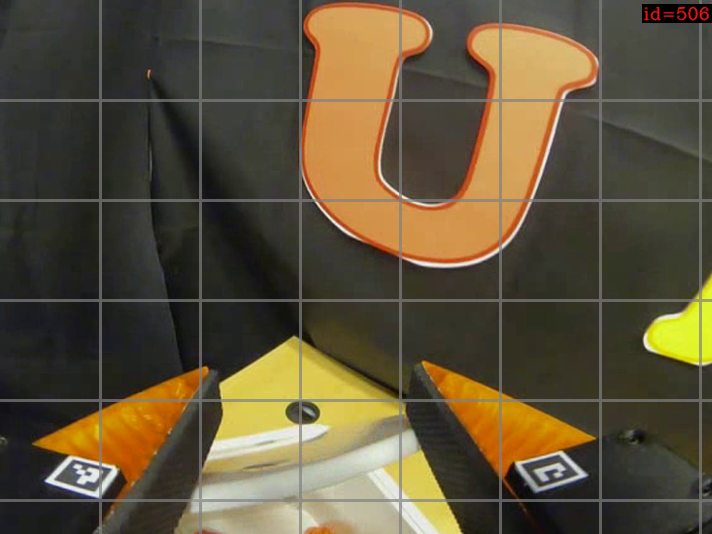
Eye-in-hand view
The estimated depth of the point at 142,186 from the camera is 0.585 m.
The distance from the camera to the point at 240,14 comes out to 0.402 m.
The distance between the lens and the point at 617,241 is 0.304 m.
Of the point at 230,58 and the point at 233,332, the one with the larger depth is the point at 233,332.
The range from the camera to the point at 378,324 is 0.488 m.
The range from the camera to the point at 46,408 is 0.681 m.
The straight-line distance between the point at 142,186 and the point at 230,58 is 0.291 m.
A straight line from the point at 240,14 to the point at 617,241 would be 0.516 m long.
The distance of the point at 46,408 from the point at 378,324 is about 0.815 m.
